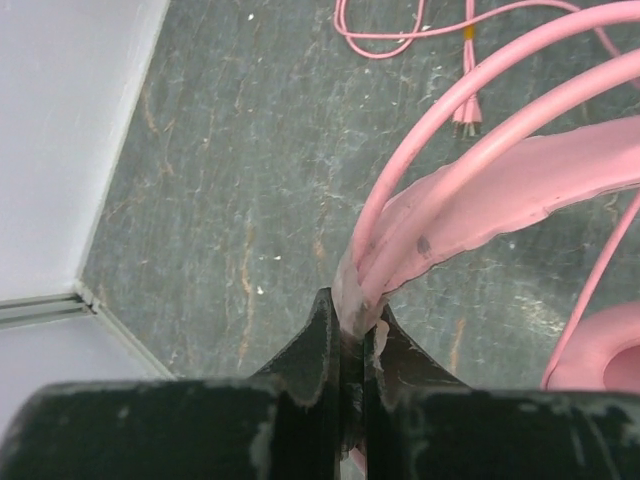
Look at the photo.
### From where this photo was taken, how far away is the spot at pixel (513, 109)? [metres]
Approximately 0.362 meters.

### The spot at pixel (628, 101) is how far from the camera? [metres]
Approximately 0.315 meters.

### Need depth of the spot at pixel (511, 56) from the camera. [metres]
Approximately 0.101 meters.

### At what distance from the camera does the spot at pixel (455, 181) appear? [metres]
Approximately 0.092 meters.

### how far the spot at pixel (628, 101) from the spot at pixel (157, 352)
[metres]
Approximately 0.616 meters.

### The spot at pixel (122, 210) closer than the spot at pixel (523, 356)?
No.

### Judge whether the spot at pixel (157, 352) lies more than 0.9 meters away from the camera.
No.

